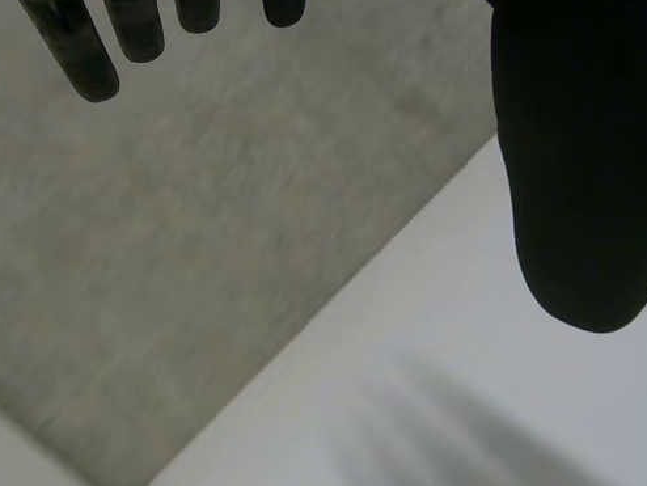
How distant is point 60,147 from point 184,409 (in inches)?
13.21

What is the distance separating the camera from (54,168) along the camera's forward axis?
1.817ft

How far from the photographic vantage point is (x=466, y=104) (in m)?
0.663

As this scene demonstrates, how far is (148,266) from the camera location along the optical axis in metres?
0.589

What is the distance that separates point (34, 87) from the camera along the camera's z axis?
54.1 cm

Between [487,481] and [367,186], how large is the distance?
1.350 ft

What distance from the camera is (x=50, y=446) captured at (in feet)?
1.907

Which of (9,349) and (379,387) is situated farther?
(9,349)

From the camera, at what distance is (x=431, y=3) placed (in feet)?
2.097

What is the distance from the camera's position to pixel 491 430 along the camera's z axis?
309 mm

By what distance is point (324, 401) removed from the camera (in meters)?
0.460

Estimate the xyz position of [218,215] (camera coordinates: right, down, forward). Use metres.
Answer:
(-0.125, -0.033, 0.602)

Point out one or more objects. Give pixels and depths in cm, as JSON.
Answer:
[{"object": "grey wall", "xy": [210, 232], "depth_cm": 60.2}]

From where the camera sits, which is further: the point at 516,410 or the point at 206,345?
the point at 206,345

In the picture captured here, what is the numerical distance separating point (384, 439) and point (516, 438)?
0.100m

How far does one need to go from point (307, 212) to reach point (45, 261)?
304 millimetres

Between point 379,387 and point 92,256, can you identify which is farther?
point 92,256

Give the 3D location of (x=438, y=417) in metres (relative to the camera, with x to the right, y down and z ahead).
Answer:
(0.075, 0.115, 0.347)
